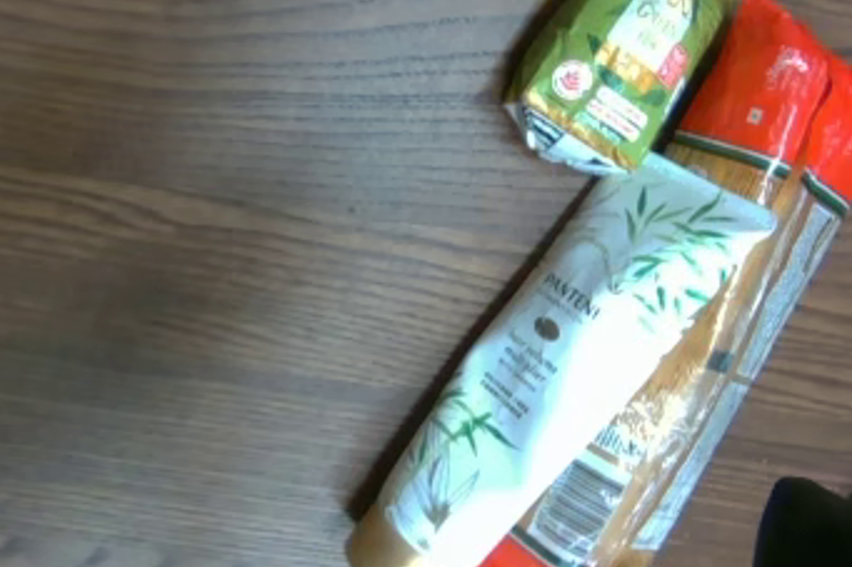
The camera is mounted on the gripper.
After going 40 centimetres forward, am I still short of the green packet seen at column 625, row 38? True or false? False.
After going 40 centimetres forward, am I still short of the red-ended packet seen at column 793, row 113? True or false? False.
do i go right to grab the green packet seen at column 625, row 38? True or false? True.
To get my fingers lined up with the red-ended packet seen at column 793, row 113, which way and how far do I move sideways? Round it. Should be 18 centimetres to the right.
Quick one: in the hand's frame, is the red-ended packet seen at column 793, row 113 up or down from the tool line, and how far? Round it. Move the gripper 2 centimetres down.
